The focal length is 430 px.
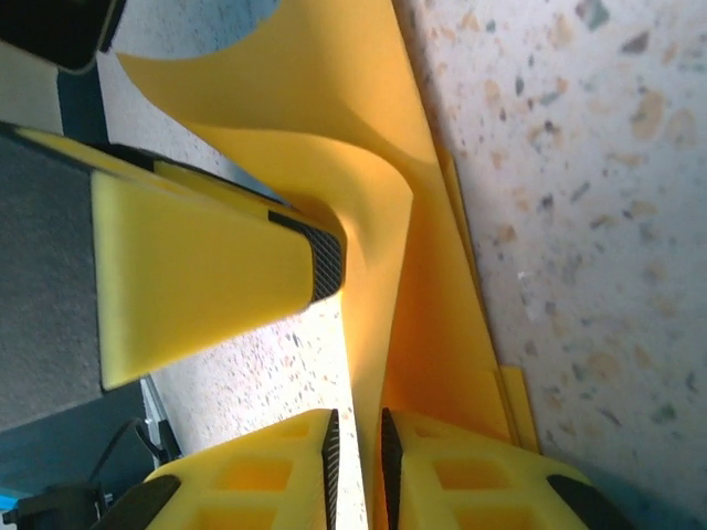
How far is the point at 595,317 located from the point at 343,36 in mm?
76

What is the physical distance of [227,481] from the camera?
67 mm

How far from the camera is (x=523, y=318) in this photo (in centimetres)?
7.2

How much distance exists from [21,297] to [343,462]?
0.332ft

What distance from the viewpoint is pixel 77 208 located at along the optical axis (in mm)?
69

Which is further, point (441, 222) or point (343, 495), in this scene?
point (343, 495)

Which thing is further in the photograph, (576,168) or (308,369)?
(308,369)

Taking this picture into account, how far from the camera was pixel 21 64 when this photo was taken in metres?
0.113

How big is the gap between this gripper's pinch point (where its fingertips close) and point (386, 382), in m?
0.014

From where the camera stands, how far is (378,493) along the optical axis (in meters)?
0.090

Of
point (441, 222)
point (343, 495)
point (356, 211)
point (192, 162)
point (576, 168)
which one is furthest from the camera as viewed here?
point (192, 162)

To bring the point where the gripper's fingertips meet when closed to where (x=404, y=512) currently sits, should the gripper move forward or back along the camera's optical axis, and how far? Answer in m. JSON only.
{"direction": "back", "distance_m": 0.028}

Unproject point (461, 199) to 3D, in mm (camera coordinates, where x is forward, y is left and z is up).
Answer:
(78, -19, 13)

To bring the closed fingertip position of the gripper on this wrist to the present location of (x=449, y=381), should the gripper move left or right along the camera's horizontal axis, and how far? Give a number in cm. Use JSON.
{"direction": "right", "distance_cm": 1.8}

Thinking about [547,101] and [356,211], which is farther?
[356,211]

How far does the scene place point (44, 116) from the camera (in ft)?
0.420

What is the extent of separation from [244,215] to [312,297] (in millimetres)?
22

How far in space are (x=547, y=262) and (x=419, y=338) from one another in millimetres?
34

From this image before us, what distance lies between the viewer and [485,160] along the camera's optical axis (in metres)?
0.073

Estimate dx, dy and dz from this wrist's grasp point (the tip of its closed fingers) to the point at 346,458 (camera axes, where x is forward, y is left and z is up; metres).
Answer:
(0.042, 0.004, -0.025)

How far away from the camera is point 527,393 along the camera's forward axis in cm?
7.4

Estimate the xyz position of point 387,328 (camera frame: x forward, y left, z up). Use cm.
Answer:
(9.3, -0.7, -1.3)

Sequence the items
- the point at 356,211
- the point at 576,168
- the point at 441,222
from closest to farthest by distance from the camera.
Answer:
the point at 576,168 < the point at 441,222 < the point at 356,211

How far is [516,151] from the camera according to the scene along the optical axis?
0.068 meters

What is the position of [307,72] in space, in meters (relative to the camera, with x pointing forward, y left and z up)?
(0.106, 0.012, 0.049)

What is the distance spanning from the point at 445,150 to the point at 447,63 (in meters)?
0.015

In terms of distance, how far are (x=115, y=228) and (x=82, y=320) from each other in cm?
1.7
